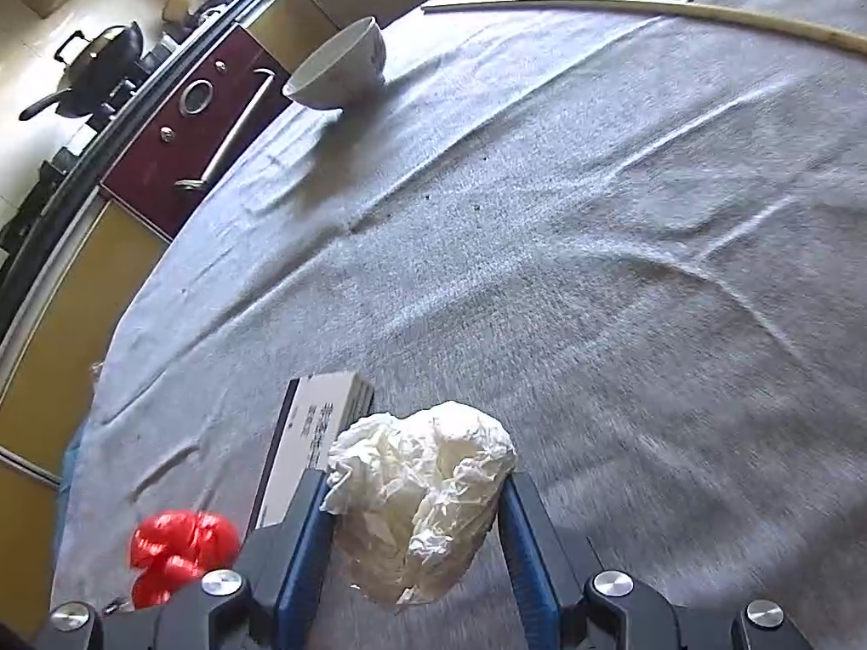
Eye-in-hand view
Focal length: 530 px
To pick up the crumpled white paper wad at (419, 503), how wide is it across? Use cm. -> Probably around 3.9 centimeters.
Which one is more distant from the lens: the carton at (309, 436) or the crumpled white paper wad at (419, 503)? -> Probably the carton.
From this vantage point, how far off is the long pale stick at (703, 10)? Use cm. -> It's 23.0 centimeters away.
